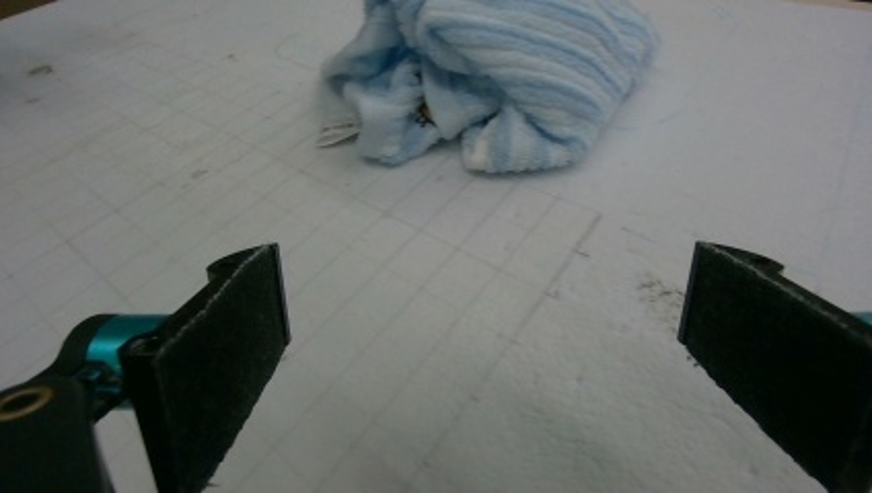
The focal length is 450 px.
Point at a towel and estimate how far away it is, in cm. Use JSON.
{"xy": [504, 79], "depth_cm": 19.1}
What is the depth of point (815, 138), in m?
0.206
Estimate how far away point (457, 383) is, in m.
0.143
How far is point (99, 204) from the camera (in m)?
0.222
